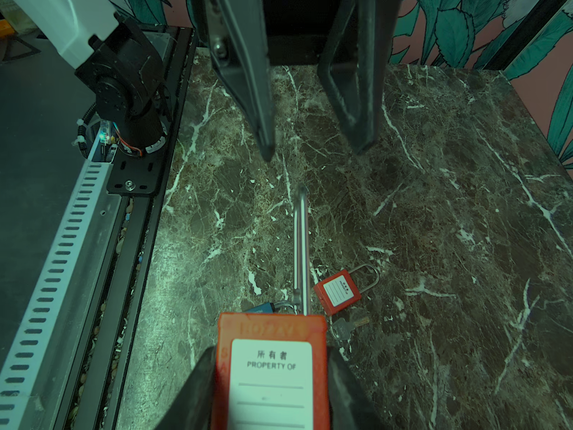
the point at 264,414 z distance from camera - 7.6 centimetres.
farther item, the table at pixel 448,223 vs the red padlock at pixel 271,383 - The table.
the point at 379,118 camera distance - 11.0 centimetres.
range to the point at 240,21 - 9.4 centimetres.
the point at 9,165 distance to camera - 33.2 centimetres.
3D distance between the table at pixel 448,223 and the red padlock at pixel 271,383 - 41.2 centimetres.
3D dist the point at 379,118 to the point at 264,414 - 11.5 centimetres.
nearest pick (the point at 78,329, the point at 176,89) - The point at 78,329.
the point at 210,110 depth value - 43.8 centimetres.
